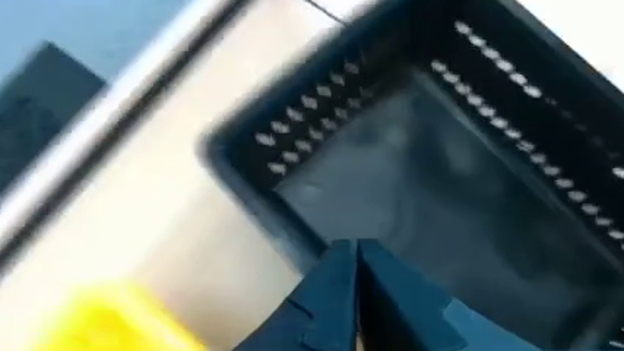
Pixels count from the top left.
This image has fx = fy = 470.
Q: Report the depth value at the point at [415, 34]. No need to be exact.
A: 7 in
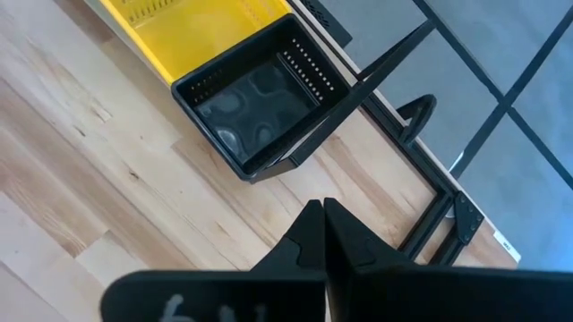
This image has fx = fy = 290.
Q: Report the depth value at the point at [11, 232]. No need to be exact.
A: 12 in
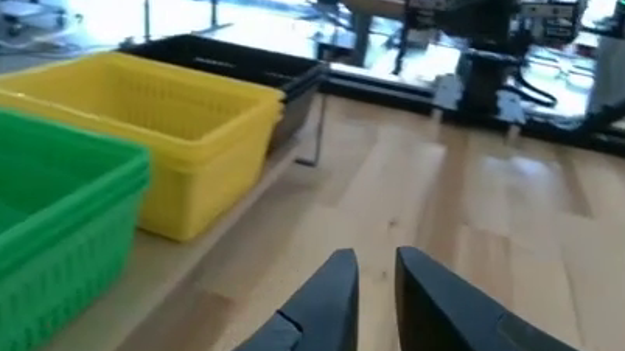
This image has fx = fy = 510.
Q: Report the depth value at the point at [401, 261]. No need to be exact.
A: 4 in
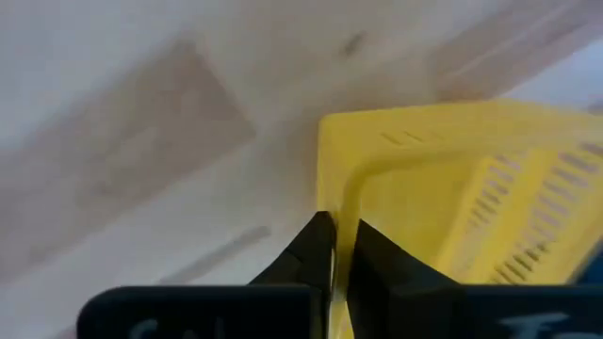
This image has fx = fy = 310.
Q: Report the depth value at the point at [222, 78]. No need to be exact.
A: 4 in
